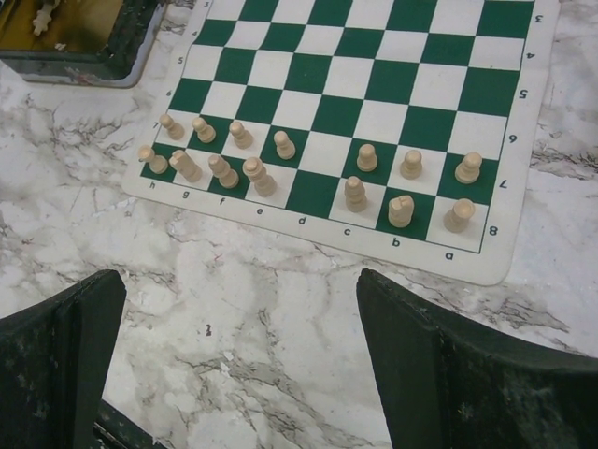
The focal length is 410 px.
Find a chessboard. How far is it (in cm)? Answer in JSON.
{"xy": [339, 131], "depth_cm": 34.4}
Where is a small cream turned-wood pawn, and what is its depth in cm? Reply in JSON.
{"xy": [158, 164], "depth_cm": 38.0}
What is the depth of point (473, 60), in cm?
32.8
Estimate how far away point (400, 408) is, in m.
0.106
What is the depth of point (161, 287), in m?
0.351
